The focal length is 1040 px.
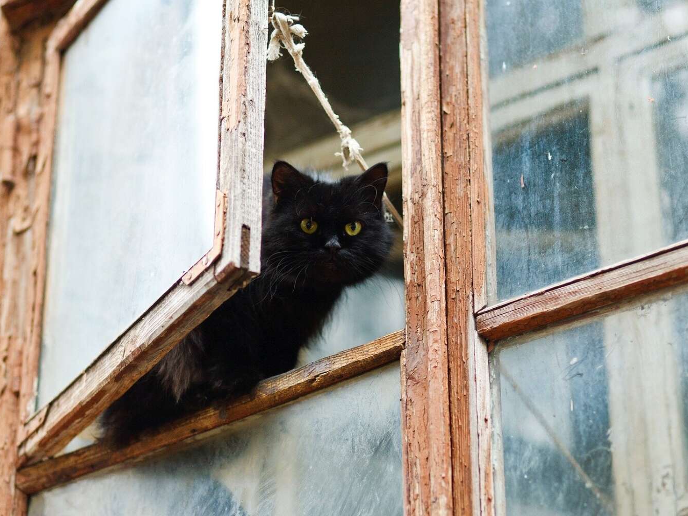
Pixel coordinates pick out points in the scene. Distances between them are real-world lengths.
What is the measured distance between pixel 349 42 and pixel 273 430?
201 cm

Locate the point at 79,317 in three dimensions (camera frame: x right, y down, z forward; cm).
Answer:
(-75, 17, 292)

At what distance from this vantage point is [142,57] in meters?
2.90

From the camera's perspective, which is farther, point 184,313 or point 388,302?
point 388,302

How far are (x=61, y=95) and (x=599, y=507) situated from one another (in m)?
2.26

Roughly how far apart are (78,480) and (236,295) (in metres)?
0.71

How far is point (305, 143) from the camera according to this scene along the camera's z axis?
4.88 meters

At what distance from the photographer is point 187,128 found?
8.23 ft

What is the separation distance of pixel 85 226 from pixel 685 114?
169 centimetres

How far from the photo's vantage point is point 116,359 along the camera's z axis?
2479 millimetres

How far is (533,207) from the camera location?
244cm

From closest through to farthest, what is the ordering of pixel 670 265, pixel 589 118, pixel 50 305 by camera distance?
1. pixel 670 265
2. pixel 589 118
3. pixel 50 305

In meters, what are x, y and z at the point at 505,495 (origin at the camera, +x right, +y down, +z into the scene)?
(0.34, 0.50, 2.19)

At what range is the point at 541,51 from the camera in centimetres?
261

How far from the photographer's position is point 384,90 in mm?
4415

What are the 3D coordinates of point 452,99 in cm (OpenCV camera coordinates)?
(28, -41, 270)

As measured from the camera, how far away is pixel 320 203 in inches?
125

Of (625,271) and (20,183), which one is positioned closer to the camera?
(625,271)

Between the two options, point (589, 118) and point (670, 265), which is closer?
point (670, 265)

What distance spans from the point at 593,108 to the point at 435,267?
0.52m

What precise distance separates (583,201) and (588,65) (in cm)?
36

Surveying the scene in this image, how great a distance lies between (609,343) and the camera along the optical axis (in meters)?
2.14

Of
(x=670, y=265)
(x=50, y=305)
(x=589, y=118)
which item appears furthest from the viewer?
(x=50, y=305)
